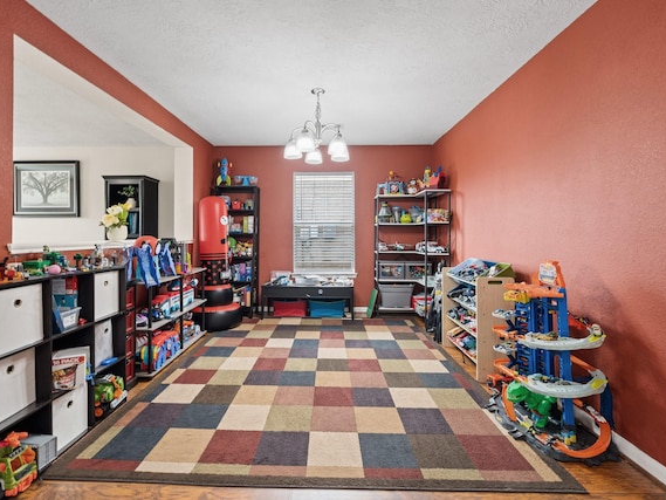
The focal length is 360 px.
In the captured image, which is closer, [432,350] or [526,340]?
[526,340]

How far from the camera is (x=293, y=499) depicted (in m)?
1.76

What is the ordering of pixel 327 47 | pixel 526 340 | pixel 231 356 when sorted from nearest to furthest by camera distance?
pixel 526 340 < pixel 327 47 < pixel 231 356

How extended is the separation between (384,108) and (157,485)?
3.93m

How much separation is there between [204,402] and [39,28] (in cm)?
278

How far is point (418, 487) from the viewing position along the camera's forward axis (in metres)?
1.86

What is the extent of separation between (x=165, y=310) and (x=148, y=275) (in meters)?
0.54

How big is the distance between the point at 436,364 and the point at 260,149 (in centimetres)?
415

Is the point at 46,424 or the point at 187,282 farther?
the point at 187,282

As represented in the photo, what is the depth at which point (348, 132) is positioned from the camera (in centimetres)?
512

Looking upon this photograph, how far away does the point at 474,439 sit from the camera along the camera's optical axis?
7.57ft

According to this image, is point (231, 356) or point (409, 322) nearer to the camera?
point (231, 356)

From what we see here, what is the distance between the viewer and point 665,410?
1.90 metres

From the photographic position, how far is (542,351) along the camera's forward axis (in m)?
2.46

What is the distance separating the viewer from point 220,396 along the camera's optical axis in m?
2.85

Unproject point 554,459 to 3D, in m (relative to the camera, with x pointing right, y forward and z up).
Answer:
(1.26, 2.12, -1.20)

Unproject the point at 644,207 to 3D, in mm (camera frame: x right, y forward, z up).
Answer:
(1664, 2004, 226)

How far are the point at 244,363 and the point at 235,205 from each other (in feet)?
9.13

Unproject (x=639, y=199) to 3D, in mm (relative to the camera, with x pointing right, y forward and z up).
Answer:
(1662, 2031, 274)

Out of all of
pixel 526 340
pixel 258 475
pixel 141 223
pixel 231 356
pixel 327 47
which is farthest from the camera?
pixel 141 223

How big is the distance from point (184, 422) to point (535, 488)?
212cm

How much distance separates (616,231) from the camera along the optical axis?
2.18m

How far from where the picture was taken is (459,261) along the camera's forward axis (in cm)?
484
